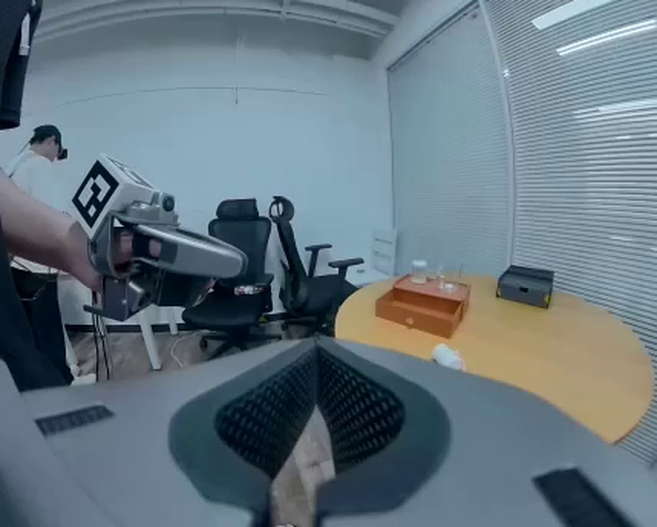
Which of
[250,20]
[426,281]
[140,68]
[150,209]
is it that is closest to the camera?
[150,209]

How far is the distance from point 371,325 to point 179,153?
190.9 centimetres

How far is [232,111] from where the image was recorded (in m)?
1.589

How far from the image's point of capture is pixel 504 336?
55.6 cm

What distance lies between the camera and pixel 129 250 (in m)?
0.184

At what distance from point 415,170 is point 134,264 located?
183.3cm

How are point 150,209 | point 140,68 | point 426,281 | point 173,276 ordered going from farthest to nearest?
point 140,68
point 426,281
point 173,276
point 150,209

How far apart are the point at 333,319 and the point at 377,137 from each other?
67.37 inches

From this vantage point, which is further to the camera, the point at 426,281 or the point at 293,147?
the point at 293,147

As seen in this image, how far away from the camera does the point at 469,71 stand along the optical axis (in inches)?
38.69

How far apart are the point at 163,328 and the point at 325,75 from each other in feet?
9.166

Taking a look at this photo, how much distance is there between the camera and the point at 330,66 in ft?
5.744

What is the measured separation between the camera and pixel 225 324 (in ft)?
4.233

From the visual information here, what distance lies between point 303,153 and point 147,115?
4.642ft

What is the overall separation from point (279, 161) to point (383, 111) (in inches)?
43.27

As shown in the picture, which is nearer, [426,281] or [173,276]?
[173,276]

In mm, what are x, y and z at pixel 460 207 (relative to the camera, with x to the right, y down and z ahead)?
(838, -334, 1318)

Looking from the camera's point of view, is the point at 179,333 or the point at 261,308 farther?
the point at 179,333

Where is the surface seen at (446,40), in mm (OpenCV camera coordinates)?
(832, -1476, 1030)

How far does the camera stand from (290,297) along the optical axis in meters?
1.568

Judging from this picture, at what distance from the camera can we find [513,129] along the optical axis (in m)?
0.865

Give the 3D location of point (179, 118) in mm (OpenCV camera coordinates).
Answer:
(-1241, -1164, 1461)

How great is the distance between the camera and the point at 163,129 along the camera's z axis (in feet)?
4.711
